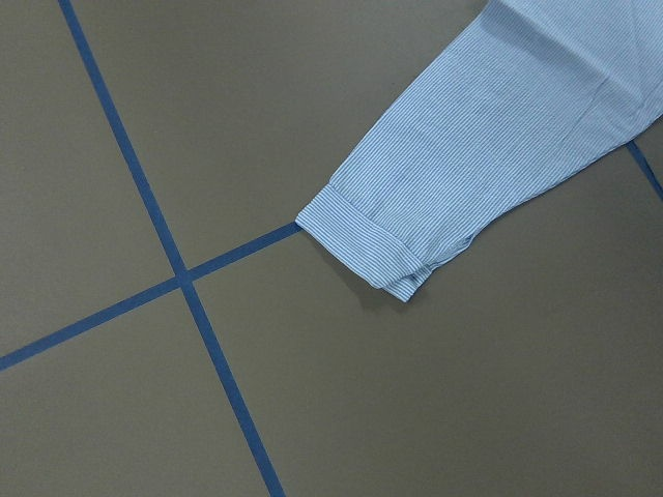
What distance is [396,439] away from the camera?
37.1 cm

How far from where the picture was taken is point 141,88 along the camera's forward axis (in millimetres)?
429

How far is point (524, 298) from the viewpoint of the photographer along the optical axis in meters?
0.40

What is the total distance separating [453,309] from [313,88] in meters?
0.23

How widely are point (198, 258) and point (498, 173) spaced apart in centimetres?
26.5

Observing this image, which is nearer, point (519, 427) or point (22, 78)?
point (519, 427)

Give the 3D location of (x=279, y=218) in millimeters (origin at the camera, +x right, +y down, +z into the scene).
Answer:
(-45, -27, 407)

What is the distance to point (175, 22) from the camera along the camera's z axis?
0.44 m

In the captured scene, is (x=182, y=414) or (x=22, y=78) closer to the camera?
(x=182, y=414)

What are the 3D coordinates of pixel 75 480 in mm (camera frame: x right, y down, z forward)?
(-194, 173, 362)

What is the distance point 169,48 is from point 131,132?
0.09 meters

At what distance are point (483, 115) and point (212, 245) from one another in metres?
0.26

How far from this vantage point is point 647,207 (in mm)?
414

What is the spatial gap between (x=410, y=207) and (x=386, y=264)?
0.187 feet

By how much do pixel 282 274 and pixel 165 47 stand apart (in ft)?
0.78

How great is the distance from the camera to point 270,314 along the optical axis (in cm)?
39.0

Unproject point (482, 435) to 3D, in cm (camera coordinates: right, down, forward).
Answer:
(11.6, 14.3, 37.3)

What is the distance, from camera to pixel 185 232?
1.320 feet

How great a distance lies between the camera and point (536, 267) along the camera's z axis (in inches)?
15.82

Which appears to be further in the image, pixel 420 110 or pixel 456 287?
pixel 420 110

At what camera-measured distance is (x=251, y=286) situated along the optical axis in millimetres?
394
